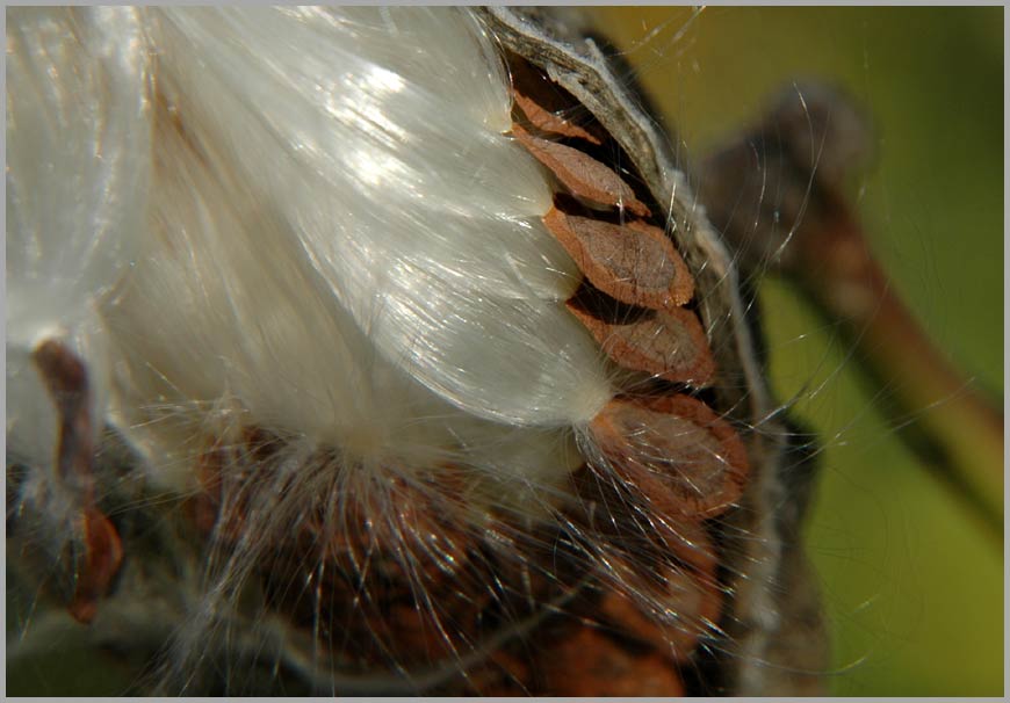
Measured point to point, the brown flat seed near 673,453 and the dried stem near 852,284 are 0.5 inches apart.
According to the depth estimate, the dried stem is 1.8 inches from the camera.
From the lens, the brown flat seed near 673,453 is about 1.8 inches away.
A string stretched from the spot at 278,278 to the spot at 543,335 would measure 0.5 inches.
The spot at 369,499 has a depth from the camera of 1.9 inches.
